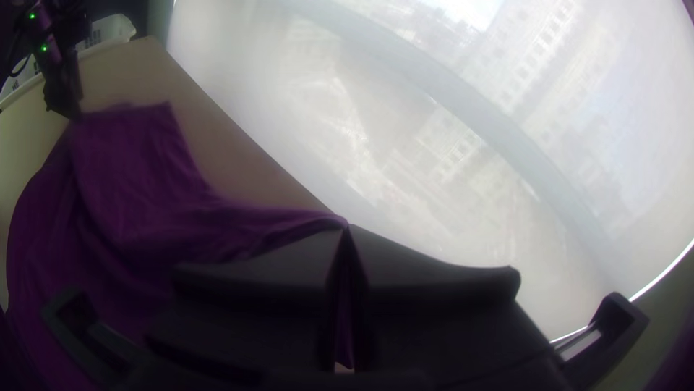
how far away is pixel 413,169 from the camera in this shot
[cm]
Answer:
53.6 centimeters.
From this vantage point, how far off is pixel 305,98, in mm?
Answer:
597 millimeters.
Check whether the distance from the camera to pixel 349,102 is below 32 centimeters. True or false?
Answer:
False.
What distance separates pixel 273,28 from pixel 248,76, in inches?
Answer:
6.7 inches.
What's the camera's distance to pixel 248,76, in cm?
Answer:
65.7 centimeters.
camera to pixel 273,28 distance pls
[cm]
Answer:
55.3 centimeters.
